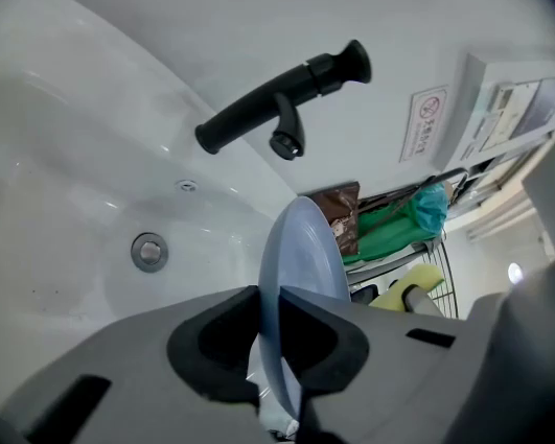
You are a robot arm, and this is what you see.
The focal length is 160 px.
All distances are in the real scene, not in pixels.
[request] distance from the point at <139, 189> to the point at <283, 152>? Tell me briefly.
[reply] Around 18.9 centimetres.
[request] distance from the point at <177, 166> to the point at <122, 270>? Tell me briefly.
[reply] Around 16.3 centimetres.
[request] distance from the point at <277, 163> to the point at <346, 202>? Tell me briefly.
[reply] Around 28.5 centimetres.
